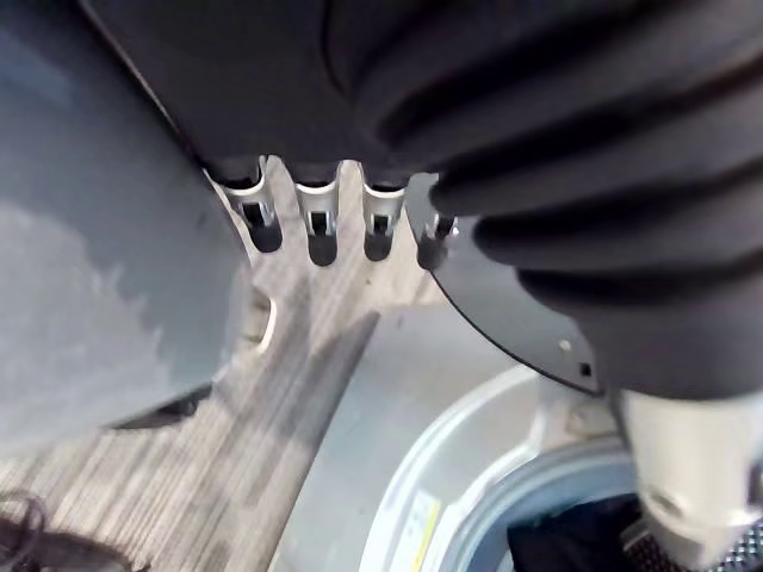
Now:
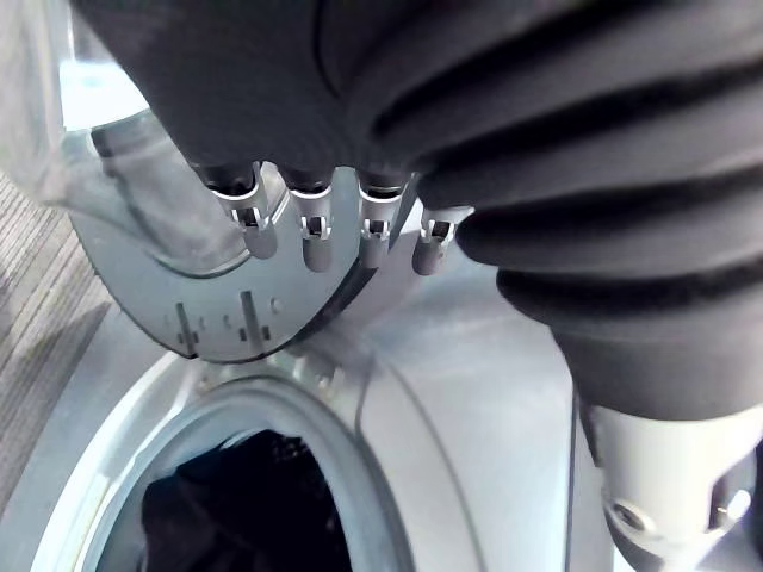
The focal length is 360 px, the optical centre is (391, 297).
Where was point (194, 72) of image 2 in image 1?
on the gripper
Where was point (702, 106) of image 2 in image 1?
on the gripper
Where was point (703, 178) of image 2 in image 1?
on the gripper
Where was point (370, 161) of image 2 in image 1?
on the gripper
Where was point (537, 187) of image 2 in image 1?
on the gripper
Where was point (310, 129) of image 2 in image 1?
on the gripper
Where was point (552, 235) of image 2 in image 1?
on the gripper
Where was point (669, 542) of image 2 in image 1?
on the gripper
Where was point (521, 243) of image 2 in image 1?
on the gripper
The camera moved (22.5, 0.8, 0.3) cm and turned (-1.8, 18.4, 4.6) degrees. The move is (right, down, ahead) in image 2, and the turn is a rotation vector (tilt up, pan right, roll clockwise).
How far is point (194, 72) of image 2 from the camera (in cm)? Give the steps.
In image 1: it moves with the camera, so can't triangulate
Depth by eye ≈ 7.0 cm
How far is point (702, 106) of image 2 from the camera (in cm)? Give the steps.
In image 1: it moves with the camera, so can't triangulate
Depth by eye ≈ 4.4 cm
